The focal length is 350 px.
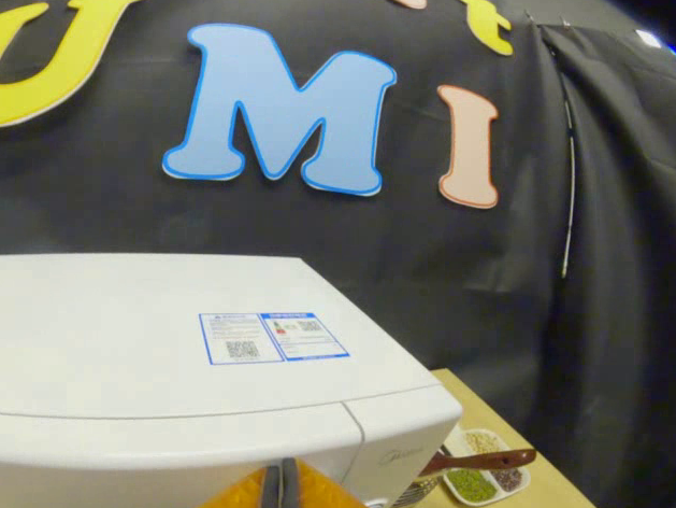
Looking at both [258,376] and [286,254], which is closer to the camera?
[258,376]

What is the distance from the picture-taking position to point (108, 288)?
0.715ft

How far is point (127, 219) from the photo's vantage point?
16.03 inches

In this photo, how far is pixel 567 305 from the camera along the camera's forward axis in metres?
0.753

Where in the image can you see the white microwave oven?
(101,391)

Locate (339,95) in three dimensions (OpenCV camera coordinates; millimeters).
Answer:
(14, -295, 508)

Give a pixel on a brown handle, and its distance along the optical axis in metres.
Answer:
[477, 460], 0.262 metres

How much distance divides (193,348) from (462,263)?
0.627 m

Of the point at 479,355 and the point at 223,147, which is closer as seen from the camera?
the point at 223,147

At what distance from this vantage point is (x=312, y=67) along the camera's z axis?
483mm

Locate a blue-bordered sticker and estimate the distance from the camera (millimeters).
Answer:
(281, 333), 217 millimeters

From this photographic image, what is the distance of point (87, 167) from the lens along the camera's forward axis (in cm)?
35.8

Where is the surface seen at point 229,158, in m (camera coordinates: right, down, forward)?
(-0.148, -0.160, 0.462)

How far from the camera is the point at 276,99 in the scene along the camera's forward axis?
0.471 m

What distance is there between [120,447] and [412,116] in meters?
0.643

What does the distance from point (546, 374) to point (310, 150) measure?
865 millimetres

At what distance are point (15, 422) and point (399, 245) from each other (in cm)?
60.8

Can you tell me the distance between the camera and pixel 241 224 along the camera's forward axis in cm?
49.5

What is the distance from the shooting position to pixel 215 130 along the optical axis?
1.450ft

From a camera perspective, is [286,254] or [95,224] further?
[286,254]
